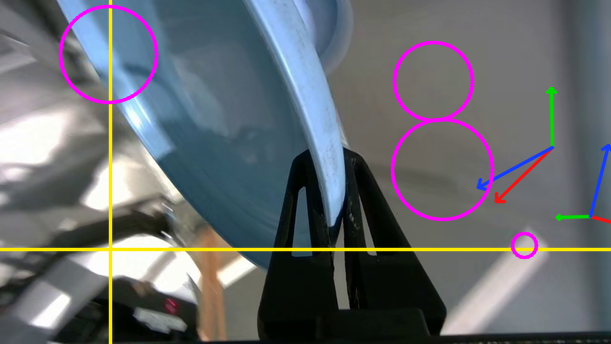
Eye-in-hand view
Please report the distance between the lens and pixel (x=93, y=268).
57.4 centimetres
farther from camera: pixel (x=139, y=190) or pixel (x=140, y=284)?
pixel (x=139, y=190)
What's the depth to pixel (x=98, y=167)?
75.3 centimetres
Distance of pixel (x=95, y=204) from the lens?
75.7 centimetres
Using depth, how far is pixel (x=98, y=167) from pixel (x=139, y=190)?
10.7 centimetres
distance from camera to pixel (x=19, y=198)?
69.5 centimetres
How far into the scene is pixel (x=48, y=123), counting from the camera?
70.5 centimetres
